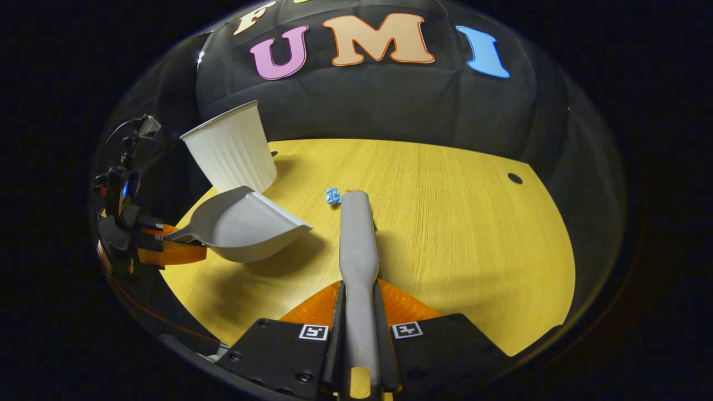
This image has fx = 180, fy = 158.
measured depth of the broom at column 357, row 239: 14.0 cm
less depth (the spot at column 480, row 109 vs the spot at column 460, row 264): the spot at column 460, row 264
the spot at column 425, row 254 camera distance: 25.4 cm
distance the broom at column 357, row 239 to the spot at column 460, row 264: 19.8 cm
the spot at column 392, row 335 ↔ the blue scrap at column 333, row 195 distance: 30.9 cm
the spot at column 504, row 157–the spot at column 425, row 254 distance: 61.1 cm
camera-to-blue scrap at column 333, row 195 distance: 34.9 cm
